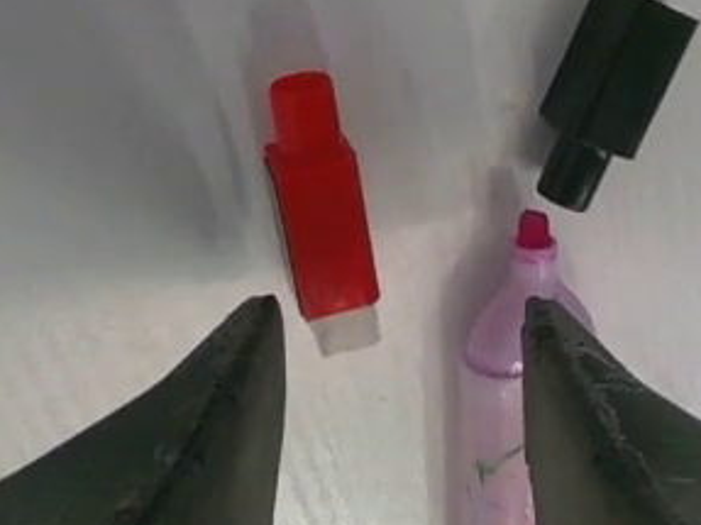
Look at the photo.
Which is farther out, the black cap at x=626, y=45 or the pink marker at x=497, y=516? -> the pink marker
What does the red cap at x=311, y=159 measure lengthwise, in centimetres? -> 3.5 cm
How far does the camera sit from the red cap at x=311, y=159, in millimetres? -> 145 mm
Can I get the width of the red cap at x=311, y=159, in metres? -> 0.011 m
